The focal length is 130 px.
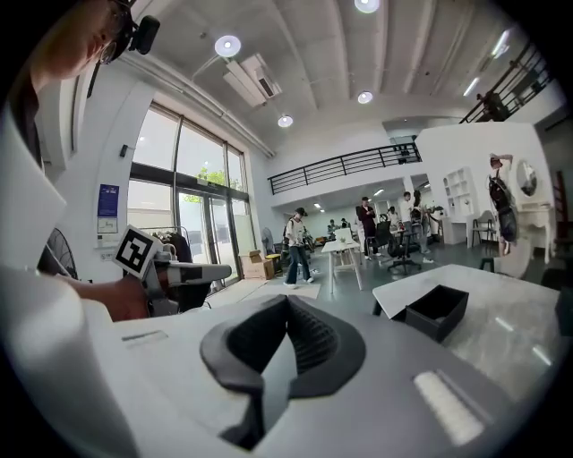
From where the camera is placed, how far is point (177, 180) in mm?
2296

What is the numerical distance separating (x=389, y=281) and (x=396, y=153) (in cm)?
533.7

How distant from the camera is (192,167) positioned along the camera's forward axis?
2765mm

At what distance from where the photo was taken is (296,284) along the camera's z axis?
2825 millimetres

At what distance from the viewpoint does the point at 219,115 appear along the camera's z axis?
9.930 feet

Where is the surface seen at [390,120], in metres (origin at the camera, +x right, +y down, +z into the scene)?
(4.503, -4.672, 4.024)

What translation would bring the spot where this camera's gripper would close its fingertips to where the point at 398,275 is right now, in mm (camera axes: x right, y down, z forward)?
(2041, 817, 1856)

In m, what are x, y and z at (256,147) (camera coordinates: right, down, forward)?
(-1.267, -3.412, 5.127)

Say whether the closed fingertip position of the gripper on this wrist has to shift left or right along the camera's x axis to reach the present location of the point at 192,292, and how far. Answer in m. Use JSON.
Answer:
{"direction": "left", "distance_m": 0.163}

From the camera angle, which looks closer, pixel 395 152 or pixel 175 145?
pixel 175 145

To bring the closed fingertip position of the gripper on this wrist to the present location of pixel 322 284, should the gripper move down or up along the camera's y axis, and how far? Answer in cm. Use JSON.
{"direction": "down", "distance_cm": 109.0}

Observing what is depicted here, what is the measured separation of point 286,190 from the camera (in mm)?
5444

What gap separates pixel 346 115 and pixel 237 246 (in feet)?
22.169

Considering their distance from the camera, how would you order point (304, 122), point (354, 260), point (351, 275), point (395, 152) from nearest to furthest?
1. point (354, 260)
2. point (351, 275)
3. point (395, 152)
4. point (304, 122)

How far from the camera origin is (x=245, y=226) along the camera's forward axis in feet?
14.282

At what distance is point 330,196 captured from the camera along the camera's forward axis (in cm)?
544.8

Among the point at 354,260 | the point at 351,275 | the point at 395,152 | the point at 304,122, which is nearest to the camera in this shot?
the point at 354,260

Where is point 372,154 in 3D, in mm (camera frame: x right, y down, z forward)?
(3335, -2861, 4332)

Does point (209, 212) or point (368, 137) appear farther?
point (368, 137)

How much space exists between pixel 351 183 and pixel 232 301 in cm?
512.0

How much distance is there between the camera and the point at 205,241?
289.2cm

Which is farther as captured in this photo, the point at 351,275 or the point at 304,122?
the point at 304,122

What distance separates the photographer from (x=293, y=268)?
278.3 centimetres

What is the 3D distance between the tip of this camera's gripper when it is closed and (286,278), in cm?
290.0

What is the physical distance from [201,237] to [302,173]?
4.343m

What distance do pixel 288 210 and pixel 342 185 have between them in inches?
112.91

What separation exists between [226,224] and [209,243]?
860 millimetres
